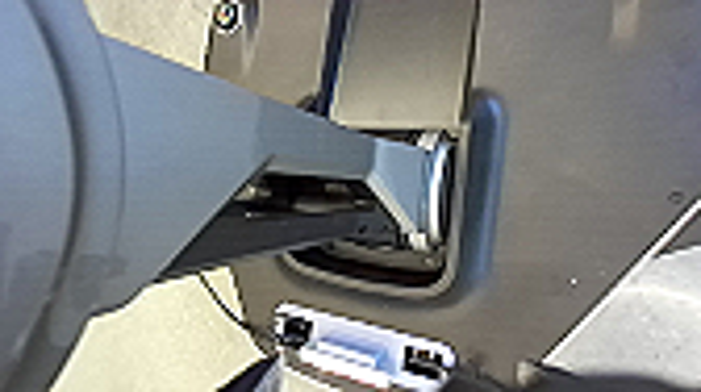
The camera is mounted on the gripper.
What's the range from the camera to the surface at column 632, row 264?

Approximately 0.328 metres

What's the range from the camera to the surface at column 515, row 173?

Approximately 0.373 metres

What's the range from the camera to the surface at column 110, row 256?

Approximately 0.107 metres

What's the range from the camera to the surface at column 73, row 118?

Approximately 0.092 metres

